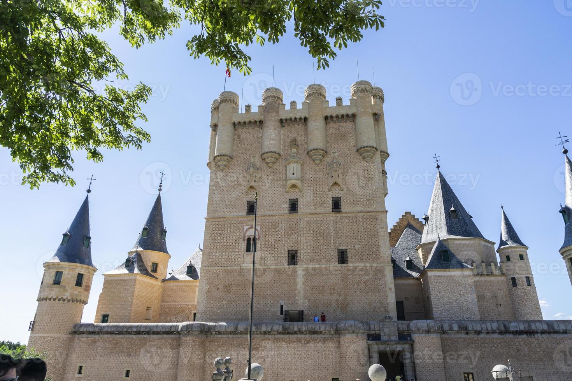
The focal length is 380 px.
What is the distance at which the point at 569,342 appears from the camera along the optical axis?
18734mm

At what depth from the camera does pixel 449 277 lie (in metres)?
24.8

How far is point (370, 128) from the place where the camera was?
28125 millimetres

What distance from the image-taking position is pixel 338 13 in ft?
24.2

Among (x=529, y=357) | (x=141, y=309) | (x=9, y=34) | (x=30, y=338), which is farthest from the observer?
(x=141, y=309)

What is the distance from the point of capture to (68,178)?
10836 millimetres

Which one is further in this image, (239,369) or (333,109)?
(333,109)

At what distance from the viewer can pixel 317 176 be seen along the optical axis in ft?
91.2

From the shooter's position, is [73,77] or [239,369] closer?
[73,77]

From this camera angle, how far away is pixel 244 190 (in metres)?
28.0

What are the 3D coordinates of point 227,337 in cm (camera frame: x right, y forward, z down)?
(-329, 2109, 821)

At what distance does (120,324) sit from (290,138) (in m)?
17.1

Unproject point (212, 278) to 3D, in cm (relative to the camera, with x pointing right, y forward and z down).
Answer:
(-503, 2581, 598)

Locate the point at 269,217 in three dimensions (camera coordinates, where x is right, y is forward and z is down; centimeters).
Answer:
(-120, 2694, 190)

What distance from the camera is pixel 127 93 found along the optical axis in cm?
1182

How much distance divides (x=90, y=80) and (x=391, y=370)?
2293 centimetres

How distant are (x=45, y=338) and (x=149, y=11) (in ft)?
71.1

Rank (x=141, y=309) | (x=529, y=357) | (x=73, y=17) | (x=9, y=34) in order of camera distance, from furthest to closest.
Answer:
(x=141, y=309), (x=529, y=357), (x=73, y=17), (x=9, y=34)

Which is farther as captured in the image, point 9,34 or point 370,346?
point 370,346

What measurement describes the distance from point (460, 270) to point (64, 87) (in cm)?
2426

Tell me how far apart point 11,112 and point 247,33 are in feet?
17.6

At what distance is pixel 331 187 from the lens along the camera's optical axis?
27.2 m

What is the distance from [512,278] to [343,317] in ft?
42.6
